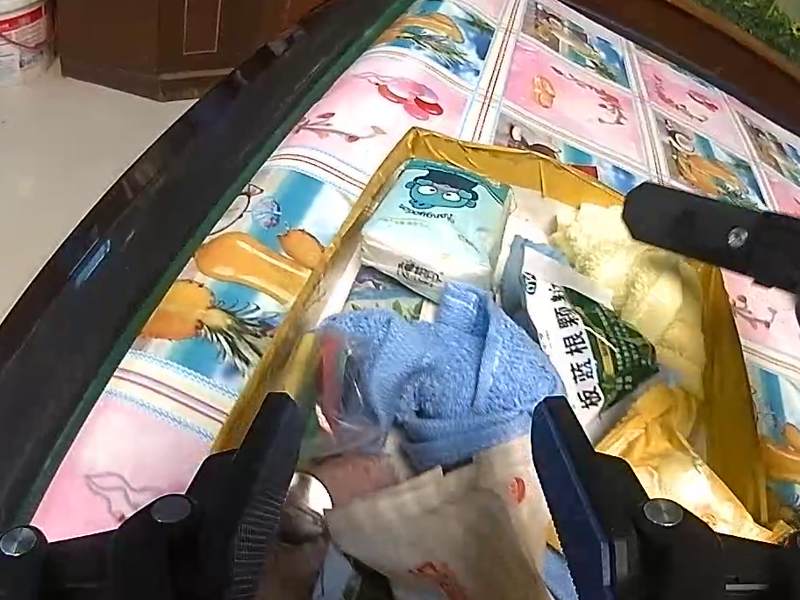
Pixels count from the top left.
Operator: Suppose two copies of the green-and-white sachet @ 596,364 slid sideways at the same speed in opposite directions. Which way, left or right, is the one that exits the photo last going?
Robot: Left
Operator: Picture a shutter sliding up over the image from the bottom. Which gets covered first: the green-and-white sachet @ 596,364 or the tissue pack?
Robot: The green-and-white sachet
